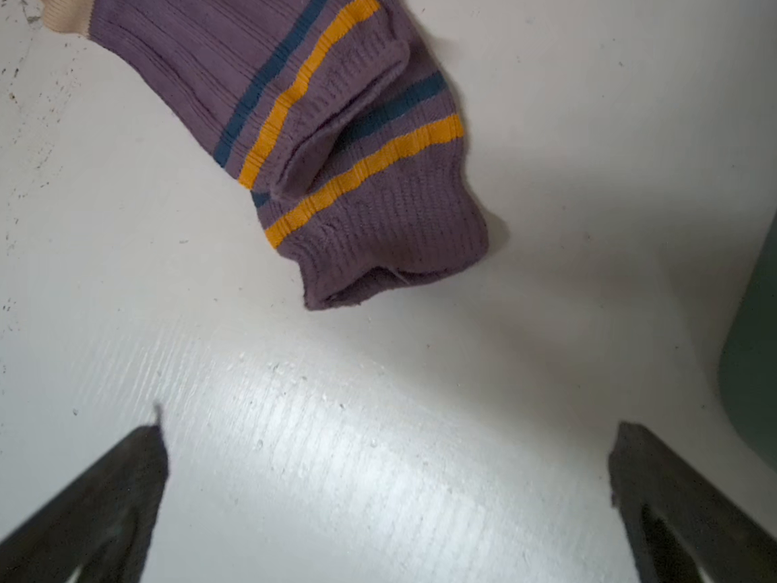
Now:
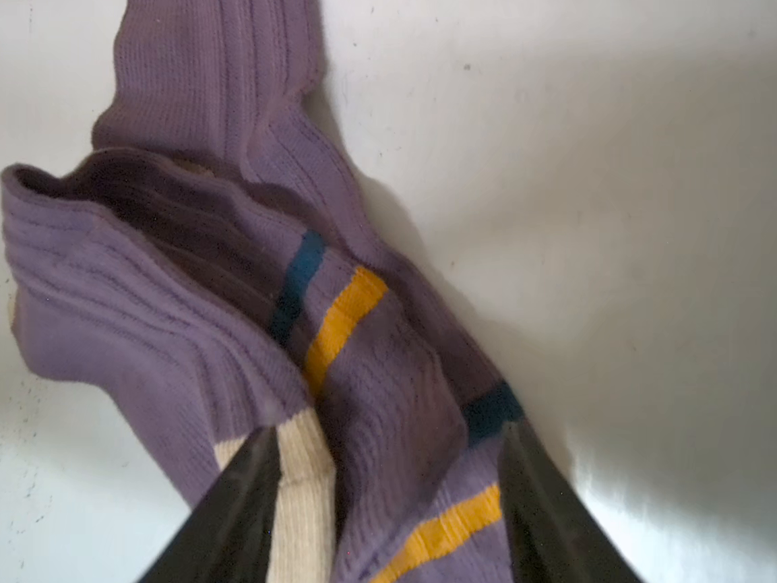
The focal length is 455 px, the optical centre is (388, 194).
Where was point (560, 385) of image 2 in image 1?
[471, 84]
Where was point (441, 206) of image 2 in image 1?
out of view
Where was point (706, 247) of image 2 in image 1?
[568, 9]
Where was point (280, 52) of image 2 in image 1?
out of view
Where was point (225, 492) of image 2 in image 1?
on the gripper
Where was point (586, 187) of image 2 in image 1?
out of view
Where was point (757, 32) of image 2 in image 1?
out of view
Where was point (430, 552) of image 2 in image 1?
[365, 183]
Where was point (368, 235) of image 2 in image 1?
out of view
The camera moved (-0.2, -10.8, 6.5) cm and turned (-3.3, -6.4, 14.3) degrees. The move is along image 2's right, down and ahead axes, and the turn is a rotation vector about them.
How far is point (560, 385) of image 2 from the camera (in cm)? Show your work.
Same point in image 1: (471, 84)
Lens distortion: small, but non-square pixels can throw off triangulation
Depth by eye ≈ 11.6 cm
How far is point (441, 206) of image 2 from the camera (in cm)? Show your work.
Same point in image 1: out of view, so can't triangulate
Depth by eye ≈ 12.7 cm
